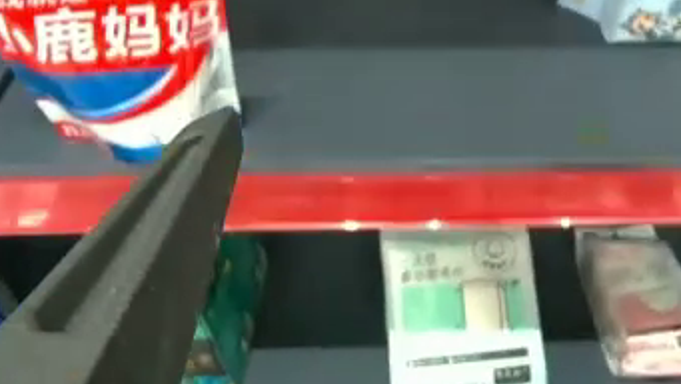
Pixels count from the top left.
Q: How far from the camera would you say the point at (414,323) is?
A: Approximately 75.8cm.
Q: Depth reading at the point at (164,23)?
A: The point at (164,23) sits about 39.6cm away.
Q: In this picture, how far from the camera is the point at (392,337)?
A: Estimated at 75.7cm.
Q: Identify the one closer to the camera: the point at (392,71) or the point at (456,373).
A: Pretty sure it's the point at (392,71).
